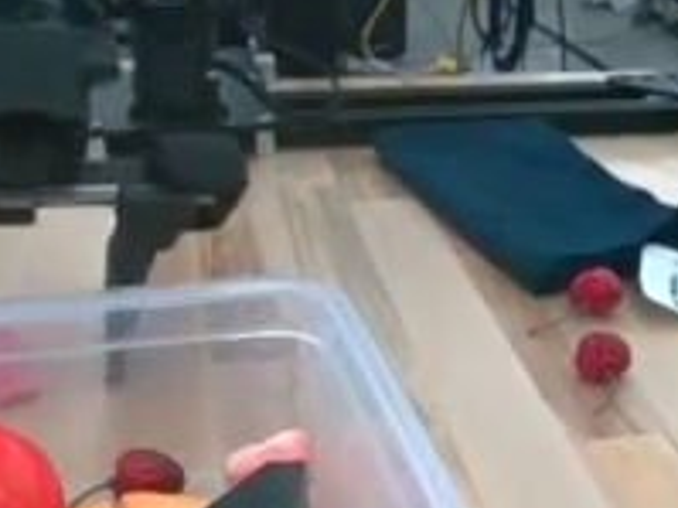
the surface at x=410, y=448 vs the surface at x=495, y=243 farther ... surface at x=495, y=243
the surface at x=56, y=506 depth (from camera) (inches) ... 13
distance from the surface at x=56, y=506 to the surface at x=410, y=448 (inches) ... 4
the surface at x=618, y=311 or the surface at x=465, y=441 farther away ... surface at x=618, y=311
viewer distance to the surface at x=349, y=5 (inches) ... 48
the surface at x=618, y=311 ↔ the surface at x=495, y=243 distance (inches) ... 3
